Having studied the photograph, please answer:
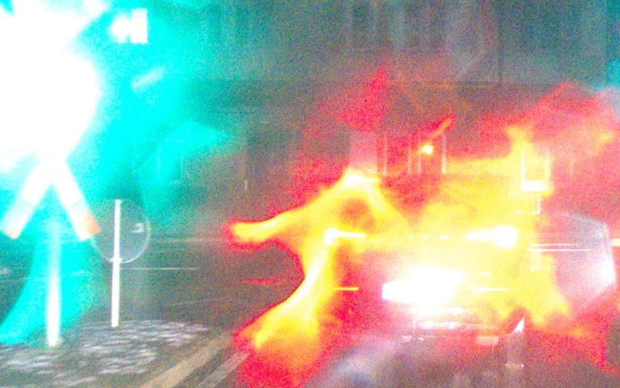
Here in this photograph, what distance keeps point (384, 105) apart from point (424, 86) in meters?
1.27

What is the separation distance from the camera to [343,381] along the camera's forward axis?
8421mm

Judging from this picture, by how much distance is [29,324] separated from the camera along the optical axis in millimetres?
5876

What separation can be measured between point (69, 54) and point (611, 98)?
1835cm

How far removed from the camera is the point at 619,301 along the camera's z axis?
14.5 m

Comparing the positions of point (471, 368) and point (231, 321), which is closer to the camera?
point (471, 368)

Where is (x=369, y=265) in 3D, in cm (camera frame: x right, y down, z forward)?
(47, 54, 834)

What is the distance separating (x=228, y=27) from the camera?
3099 cm

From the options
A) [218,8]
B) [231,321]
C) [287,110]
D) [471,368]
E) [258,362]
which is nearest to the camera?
[471,368]

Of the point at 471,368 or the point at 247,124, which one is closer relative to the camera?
the point at 471,368

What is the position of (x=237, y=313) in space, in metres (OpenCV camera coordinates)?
(-0.88, 1.40, 13.09)

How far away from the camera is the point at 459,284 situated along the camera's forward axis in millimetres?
8193

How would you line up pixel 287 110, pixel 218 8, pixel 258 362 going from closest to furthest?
pixel 258 362
pixel 287 110
pixel 218 8

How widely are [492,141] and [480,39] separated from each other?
2.81 meters

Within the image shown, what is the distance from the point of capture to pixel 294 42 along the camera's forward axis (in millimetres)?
30809

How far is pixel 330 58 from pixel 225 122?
3571mm

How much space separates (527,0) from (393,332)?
2341cm

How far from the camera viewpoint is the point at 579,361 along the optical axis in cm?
907

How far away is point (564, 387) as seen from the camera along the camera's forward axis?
7.96 meters

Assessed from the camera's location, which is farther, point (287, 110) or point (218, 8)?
point (218, 8)

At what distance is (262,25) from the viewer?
3090cm

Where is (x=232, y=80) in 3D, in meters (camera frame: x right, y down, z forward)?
(-2.24, -3.17, 31.08)

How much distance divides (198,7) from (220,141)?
3.78m
